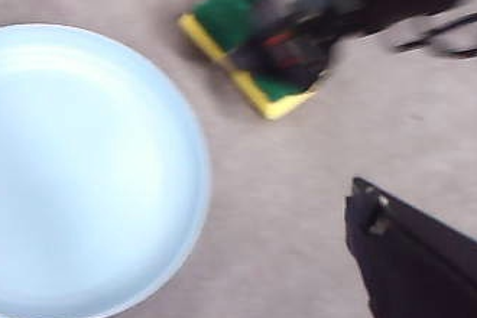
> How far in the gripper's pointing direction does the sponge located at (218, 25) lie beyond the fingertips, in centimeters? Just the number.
36.6
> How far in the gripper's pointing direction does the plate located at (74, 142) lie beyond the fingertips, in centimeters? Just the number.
28.3
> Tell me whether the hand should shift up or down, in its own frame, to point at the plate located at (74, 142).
down
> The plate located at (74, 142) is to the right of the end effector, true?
no
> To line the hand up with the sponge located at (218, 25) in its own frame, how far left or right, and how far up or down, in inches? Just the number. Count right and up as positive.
[1.9, -2.8]
